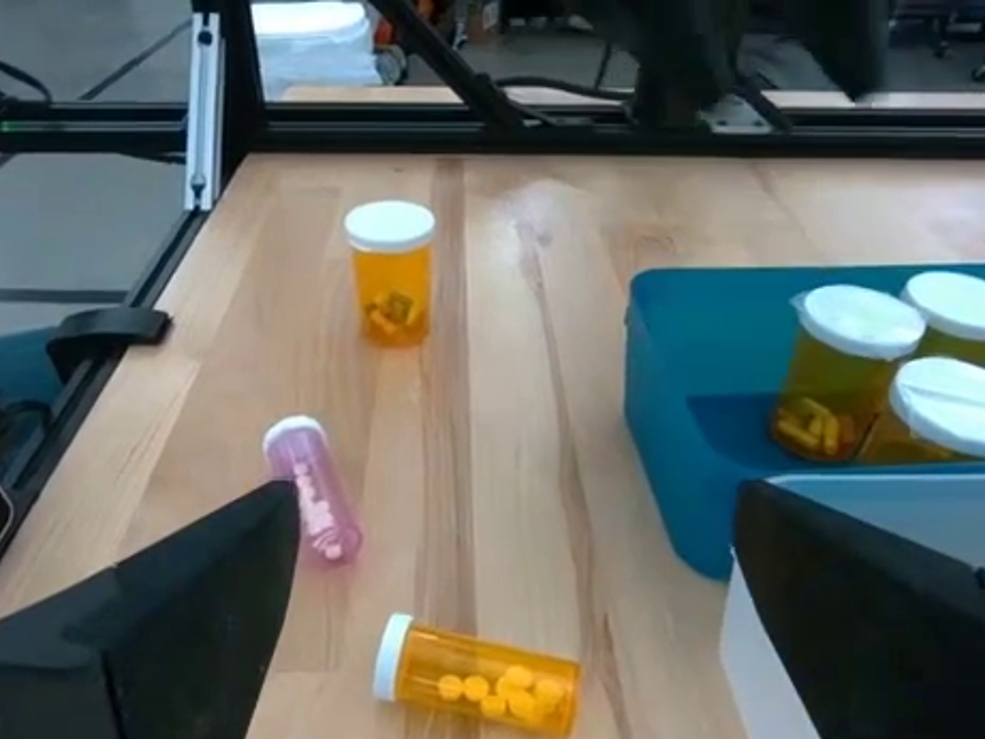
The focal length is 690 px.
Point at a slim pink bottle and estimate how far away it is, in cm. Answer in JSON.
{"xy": [295, 438], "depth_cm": 28.6}
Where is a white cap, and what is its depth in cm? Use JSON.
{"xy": [960, 404], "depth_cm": 23.4}
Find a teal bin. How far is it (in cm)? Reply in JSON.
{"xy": [712, 317], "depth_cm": 31.8}
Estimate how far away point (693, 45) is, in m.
0.223
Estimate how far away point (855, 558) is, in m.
0.078
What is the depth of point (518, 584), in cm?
26.0
